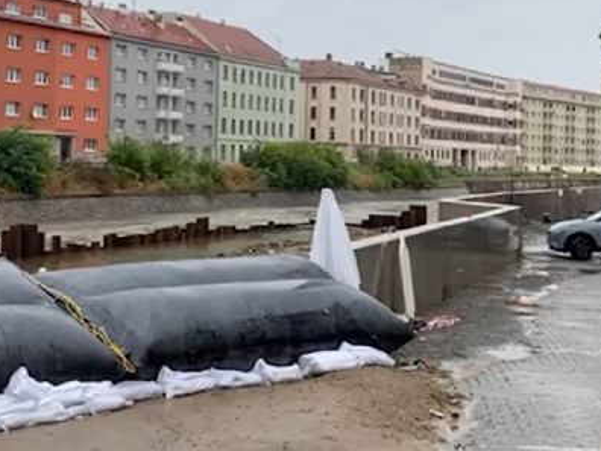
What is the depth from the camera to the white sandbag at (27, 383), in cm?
835.9
